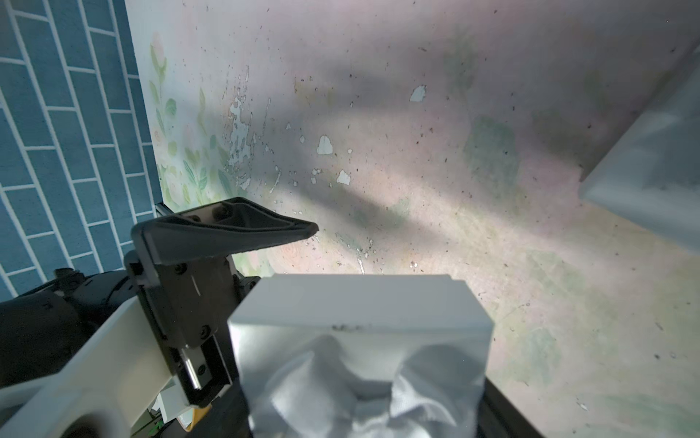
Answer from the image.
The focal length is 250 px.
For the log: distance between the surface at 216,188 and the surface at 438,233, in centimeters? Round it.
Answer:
About 36 cm.
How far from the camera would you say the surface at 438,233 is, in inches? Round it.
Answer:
About 8 in.
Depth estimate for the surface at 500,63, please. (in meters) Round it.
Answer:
About 0.15 m.
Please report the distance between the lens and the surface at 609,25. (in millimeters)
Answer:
About 119 mm.
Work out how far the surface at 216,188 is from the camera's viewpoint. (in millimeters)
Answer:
About 399 mm.
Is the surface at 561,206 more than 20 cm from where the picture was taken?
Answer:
No.
